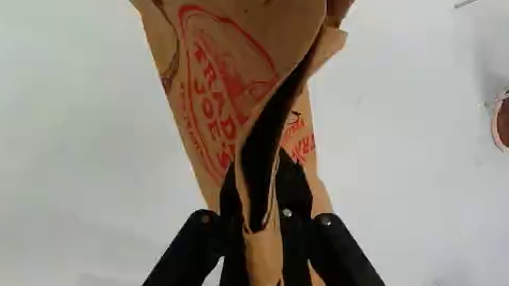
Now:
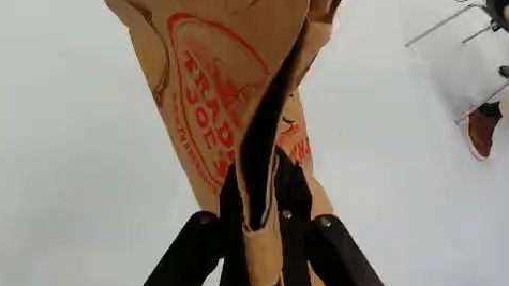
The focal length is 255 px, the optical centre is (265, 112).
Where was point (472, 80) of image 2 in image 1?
out of view
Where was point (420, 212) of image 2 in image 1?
[425, 194]
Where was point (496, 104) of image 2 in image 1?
out of view
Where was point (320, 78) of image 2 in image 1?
[350, 34]
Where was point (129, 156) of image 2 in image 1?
[126, 95]
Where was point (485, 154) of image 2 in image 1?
[508, 145]
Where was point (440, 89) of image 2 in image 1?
[480, 65]
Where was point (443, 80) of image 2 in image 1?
[485, 56]
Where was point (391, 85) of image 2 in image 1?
[428, 53]
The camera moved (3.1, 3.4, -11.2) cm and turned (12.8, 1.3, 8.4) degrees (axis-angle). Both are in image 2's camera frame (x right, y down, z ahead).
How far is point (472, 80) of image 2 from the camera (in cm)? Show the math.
Same point in image 1: out of view, so can't triangulate
Depth ≈ 155.5 cm
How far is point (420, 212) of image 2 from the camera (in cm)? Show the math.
Same point in image 1: (425, 194)
Lens distortion: small
Corrected for the turn = (425, 194) rotated by (-12.8, -1.3, -8.4) degrees = (447, 234)
Parallax in x = 447 - 420 = 27 px
Pixels from centre = 447 - 265 = 182 px
Depth = (focal length · move right - pixels from centre · move ahead) / parallax = (255 · 3.1 - 182 · (-11.2)) / 27 = (790.5 - (-2038.4)) / 27 = 2828.9 / 27 = 104.8 cm
